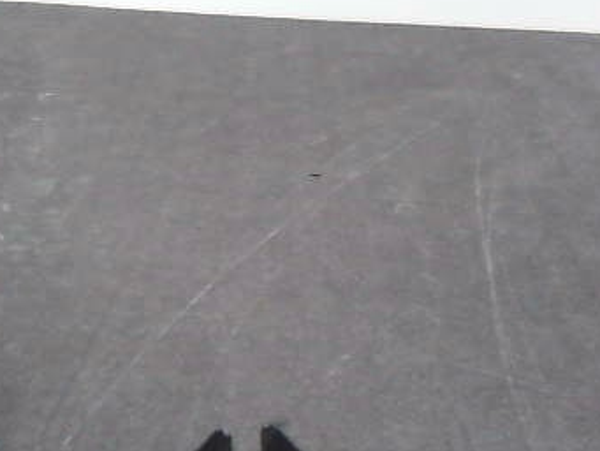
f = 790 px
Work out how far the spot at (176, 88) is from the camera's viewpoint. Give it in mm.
546
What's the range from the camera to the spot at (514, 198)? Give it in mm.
457
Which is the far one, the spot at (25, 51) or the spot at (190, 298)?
spot at (25, 51)
